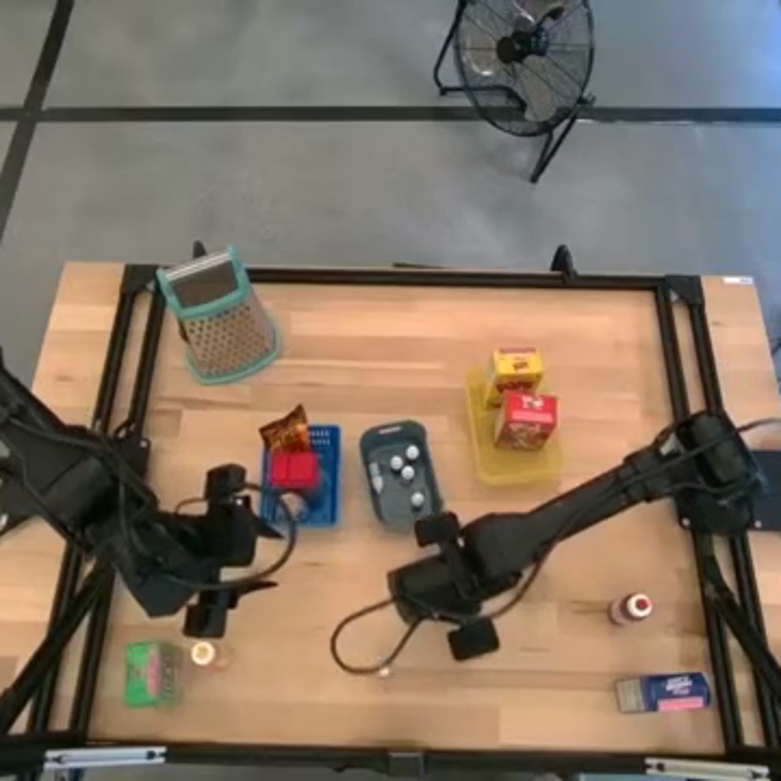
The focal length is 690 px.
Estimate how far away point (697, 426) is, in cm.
70.1
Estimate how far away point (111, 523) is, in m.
0.621
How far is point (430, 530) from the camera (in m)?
0.915
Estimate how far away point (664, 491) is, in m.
0.662
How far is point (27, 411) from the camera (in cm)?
64.1
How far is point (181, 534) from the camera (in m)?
0.688
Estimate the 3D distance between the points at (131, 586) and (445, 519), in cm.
44.6
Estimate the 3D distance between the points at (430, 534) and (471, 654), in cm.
15.5
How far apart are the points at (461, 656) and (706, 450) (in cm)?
38.8
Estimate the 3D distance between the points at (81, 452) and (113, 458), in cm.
2.9
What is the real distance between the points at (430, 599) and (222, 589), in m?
0.227
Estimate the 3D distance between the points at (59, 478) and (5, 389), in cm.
10.6
